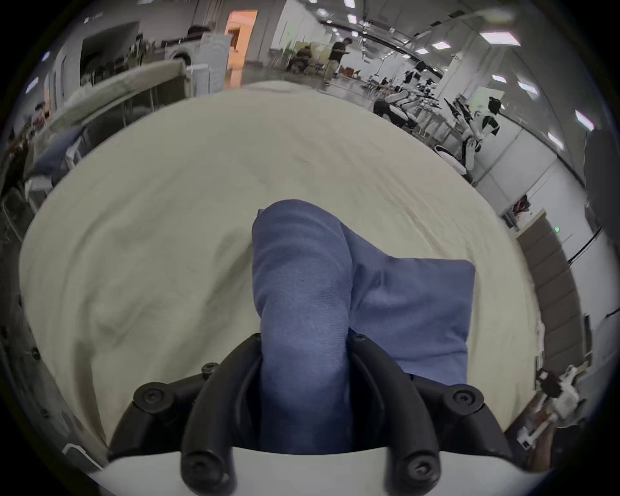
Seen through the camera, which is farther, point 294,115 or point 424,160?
point 424,160

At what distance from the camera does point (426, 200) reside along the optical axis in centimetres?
30.5

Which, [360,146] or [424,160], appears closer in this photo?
[360,146]

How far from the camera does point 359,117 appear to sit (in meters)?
0.519

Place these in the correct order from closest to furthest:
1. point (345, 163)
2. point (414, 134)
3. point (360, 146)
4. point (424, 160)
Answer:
point (345, 163), point (360, 146), point (424, 160), point (414, 134)

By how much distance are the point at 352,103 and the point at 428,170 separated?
525 mm

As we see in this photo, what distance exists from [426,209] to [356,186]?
0.151 m

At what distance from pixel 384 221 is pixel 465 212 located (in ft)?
1.271

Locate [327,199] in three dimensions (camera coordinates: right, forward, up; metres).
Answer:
(0.020, 0.212, 0.059)

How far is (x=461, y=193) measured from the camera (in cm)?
48.6

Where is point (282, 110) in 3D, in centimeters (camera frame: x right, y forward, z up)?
(-6.6, 35.2, 32.8)

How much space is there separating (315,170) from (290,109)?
27.2 centimetres

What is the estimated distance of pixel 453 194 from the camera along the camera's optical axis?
42.6 cm

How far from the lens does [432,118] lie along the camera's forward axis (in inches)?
105.78

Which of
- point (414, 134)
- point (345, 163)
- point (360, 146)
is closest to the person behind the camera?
point (345, 163)

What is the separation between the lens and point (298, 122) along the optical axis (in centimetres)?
32.3

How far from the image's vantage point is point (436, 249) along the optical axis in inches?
9.08

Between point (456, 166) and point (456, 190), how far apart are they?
7.234 ft

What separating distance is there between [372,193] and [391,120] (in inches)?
148.44

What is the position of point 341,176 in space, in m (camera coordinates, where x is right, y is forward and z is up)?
(0.045, 0.245, 0.103)

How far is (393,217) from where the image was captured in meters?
0.230

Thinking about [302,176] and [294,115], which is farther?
[294,115]

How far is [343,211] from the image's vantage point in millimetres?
208
